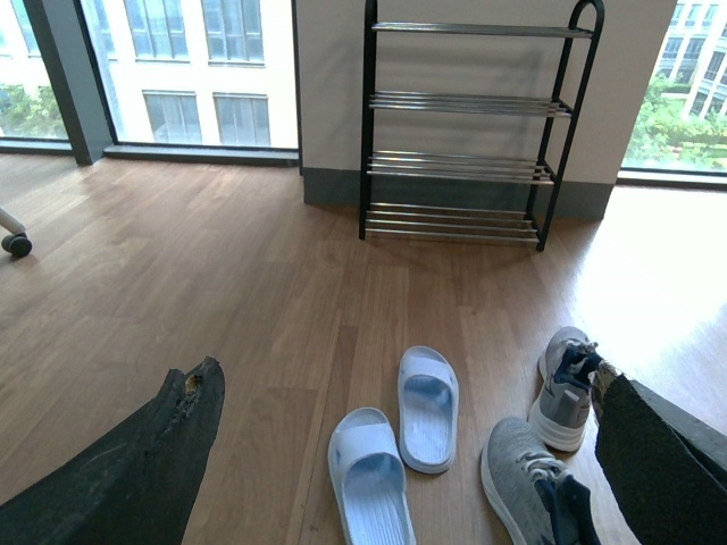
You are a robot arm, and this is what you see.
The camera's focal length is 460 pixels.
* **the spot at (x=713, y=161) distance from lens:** 65.7 in
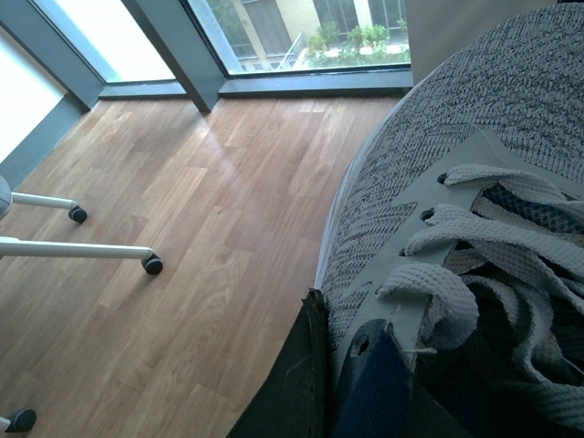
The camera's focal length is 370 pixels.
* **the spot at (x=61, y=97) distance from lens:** 68.2 in
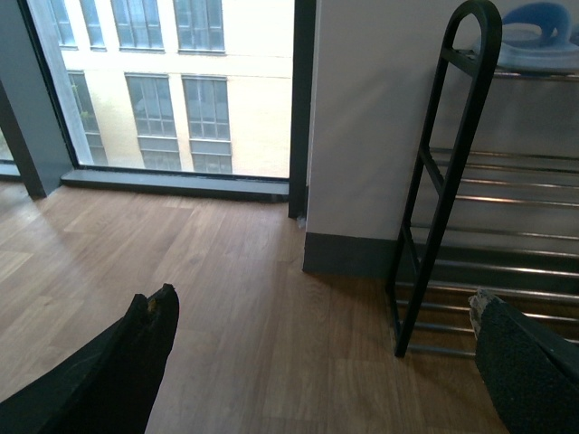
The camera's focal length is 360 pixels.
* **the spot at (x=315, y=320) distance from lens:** 28.8 in
